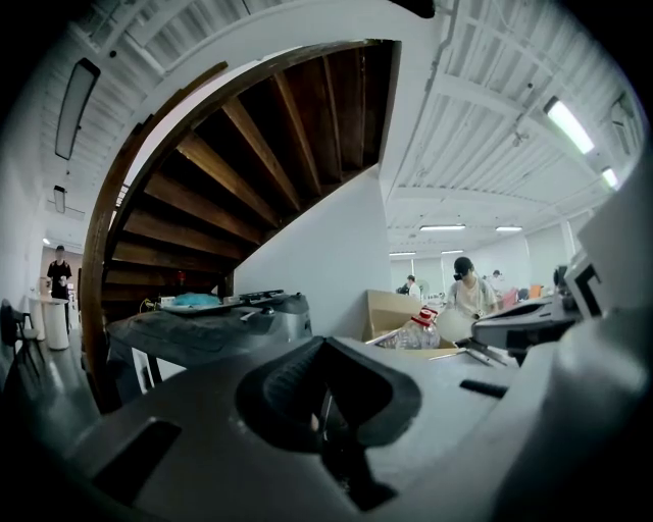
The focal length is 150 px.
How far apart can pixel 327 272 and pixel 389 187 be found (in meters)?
1.388

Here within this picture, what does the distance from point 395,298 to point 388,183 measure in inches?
54.29

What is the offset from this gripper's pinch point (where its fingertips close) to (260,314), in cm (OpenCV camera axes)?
(-21.5, 12.3, 36.3)

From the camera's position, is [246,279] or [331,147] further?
[246,279]

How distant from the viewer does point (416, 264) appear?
5.164m

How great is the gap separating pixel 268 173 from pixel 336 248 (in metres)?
0.906

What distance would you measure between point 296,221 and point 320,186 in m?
0.461

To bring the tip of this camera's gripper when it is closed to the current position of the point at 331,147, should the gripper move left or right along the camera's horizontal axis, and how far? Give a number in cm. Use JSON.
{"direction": "right", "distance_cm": 5.2}

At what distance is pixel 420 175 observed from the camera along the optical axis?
1827 mm

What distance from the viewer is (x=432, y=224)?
3.386 m

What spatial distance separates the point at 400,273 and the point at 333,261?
183.71 inches

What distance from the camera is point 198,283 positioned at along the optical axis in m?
1.367

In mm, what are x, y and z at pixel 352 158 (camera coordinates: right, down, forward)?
(288, -1025, 1355)

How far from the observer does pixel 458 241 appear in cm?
397.2

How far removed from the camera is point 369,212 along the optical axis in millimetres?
1554

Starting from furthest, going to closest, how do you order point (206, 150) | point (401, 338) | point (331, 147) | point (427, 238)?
point (427, 238) > point (331, 147) > point (401, 338) > point (206, 150)

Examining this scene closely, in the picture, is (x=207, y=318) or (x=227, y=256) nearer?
(x=207, y=318)

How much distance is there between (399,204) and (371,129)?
1.837 m

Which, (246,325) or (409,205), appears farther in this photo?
(409,205)

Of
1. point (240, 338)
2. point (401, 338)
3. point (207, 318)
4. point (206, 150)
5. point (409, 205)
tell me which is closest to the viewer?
point (240, 338)

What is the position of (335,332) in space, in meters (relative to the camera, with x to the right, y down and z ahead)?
(0.113, 0.702, 1.420)

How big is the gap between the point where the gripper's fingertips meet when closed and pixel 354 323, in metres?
1.453

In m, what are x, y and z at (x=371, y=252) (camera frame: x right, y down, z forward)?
(0.486, -0.089, 1.508)

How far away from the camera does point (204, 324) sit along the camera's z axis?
0.339 metres

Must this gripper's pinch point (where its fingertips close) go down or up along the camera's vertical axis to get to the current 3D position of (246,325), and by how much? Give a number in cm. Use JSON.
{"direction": "down", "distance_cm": 12.9}

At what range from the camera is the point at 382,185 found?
1.754 metres

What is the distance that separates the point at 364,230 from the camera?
60.39 inches
